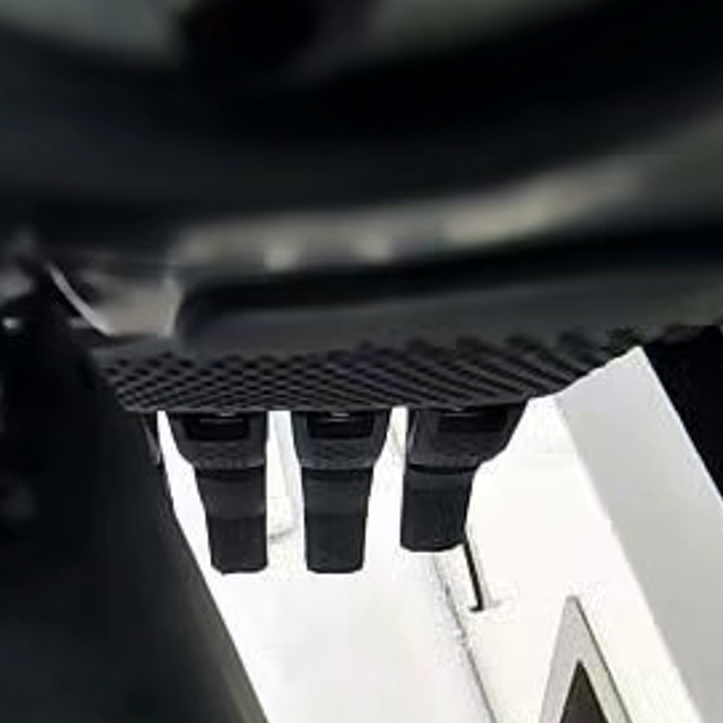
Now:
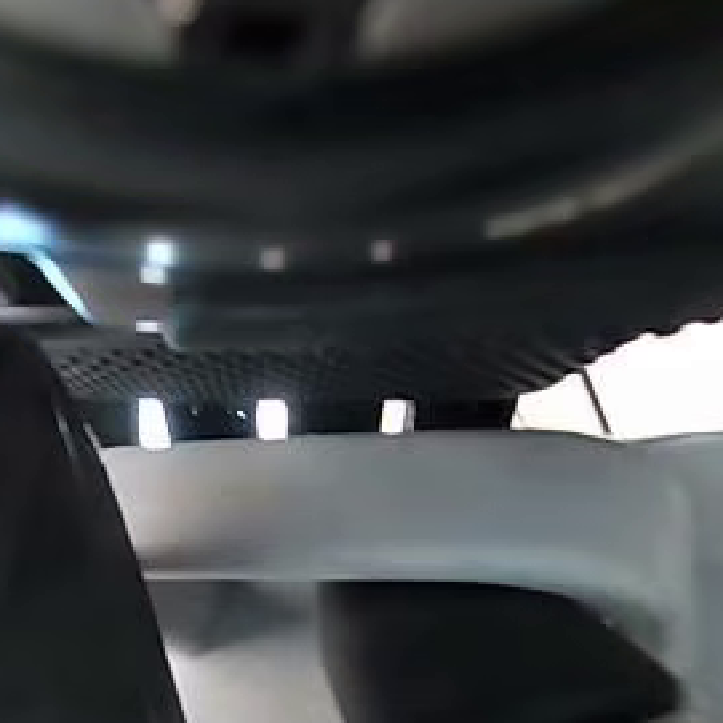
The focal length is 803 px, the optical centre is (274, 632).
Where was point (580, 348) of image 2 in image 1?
on the gripper
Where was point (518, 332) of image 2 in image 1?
on the gripper
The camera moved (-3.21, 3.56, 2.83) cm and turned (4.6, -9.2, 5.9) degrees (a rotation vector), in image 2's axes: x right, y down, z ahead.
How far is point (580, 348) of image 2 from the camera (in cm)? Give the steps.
Same point in image 1: it moves with the camera, so can't triangulate
Depth: about 6.1 cm
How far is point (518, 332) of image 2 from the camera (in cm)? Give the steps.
Same point in image 1: it moves with the camera, so can't triangulate
Depth: about 5.7 cm
